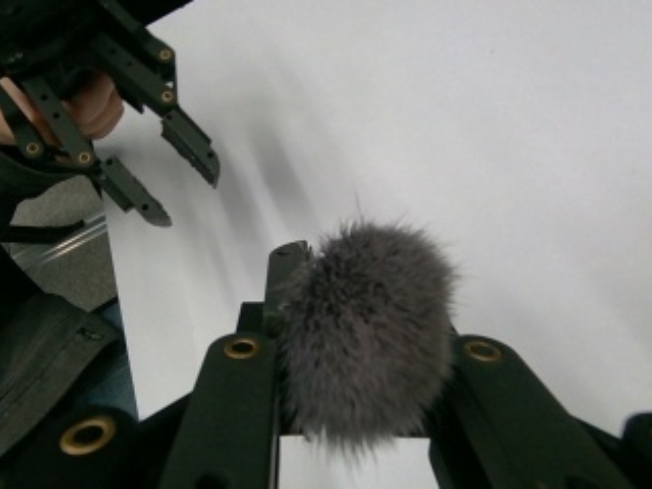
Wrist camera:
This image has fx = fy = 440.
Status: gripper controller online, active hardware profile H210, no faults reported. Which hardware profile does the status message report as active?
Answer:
The active hardware profile is H210.
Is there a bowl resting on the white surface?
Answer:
No, there is none.
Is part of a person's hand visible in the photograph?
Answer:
Yes, part of a hand is visible at the upper left.
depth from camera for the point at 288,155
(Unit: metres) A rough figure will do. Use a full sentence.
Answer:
The point at 288,155 sits 0.31 metres from the camera.
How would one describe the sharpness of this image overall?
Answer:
Somewhat soft and grainy
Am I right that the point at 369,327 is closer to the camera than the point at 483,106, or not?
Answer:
yes
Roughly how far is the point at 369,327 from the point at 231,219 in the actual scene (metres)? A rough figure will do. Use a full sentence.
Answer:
The point at 369,327 and the point at 231,219 sit about 0.24 metres from each other.
